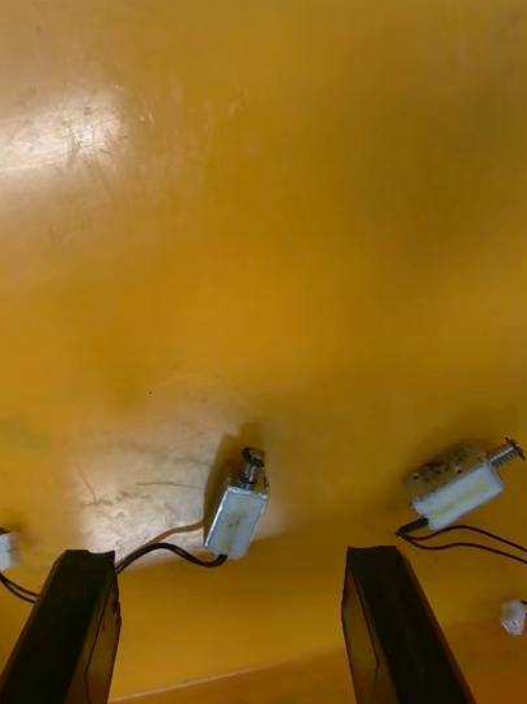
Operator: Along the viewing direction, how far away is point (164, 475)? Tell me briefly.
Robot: Seen from the camera, point (164, 475) lies at a depth of 0.131 m.
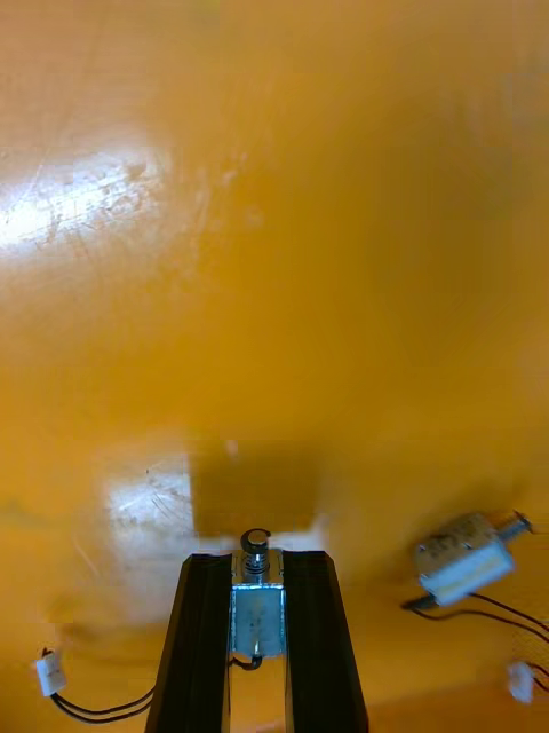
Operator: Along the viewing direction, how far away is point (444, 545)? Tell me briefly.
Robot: Seen from the camera, point (444, 545) lies at a depth of 0.108 m.
